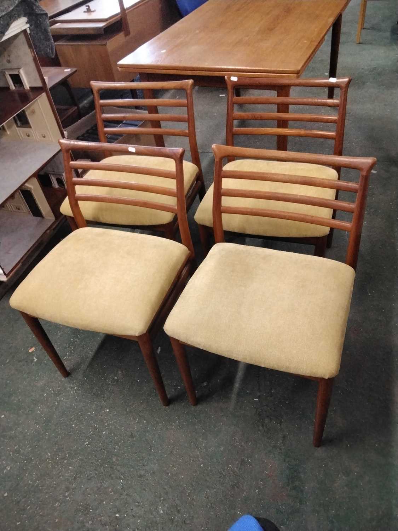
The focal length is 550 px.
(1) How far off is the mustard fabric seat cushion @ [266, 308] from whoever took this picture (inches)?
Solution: Roughly 61.9 inches
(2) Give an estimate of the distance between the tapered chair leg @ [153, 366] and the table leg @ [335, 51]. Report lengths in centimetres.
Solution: Roughly 248.9 centimetres
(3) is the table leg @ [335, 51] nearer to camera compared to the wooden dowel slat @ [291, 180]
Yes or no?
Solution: No
